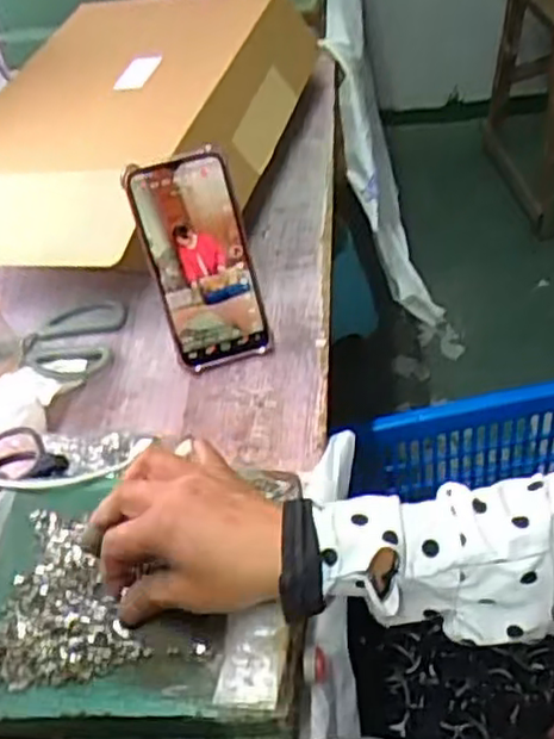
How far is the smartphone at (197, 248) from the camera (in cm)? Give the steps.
Edge pixels: (169, 158), (228, 362)
Physical size across the line of sight ≈ 16.5 cm
Size in the image = √((228 - 169)² + (362 - 158)²) = 212 px
Focal length ≈ 800 px
Depth = focal length · physical size / size in the image = 800 · 16.5 / 212 = 62.3 cm
